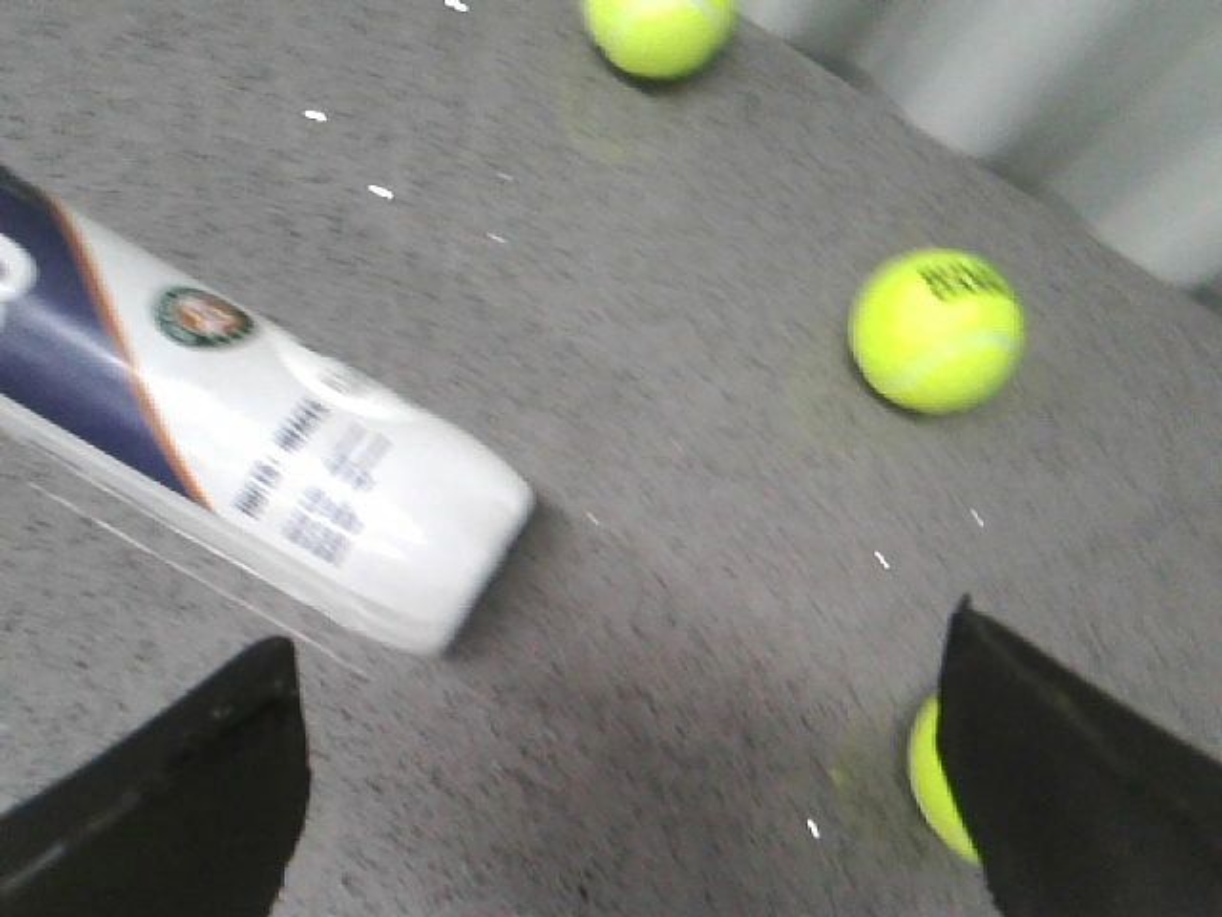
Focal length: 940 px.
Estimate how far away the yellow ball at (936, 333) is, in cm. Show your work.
True size ≈ 6.9 cm
Endpoints: (936, 249), (936, 413)
Size in pixels = 413 − 249 = 164 px
Distance = focal length × true size / size in pixels = 940 × 6.9 / 164 = 39.5 cm
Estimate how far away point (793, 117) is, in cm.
48.0
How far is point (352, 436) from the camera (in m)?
0.284
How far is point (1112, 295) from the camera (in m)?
0.490
